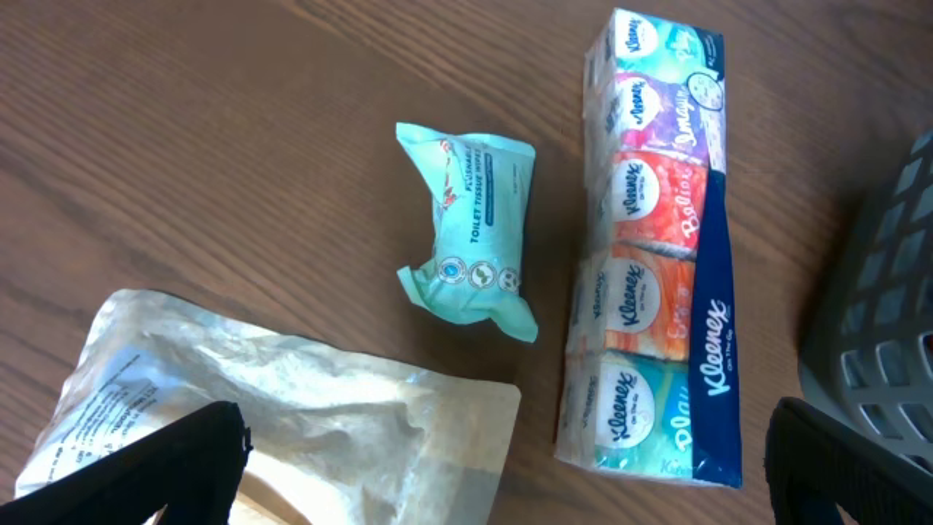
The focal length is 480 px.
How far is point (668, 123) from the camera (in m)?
0.258
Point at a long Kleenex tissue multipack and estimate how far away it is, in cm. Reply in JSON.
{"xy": [649, 406], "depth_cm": 20.8}
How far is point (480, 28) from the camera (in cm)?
34.3
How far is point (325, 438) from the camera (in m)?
0.220
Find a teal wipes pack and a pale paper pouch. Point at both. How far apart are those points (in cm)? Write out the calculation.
Teal wipes pack: pixel (474, 166), depth: about 25.4 cm
Pale paper pouch: pixel (384, 435), depth: about 23.5 cm
Offset across the image: about 14.4 cm
Depth offset = 25.4 - 23.5 = 1.9 cm
Distance = sqrt(offset across the image^2 + depth offset^2) = sqrt(14.4^2 + 1.9^2) = 14.5 cm
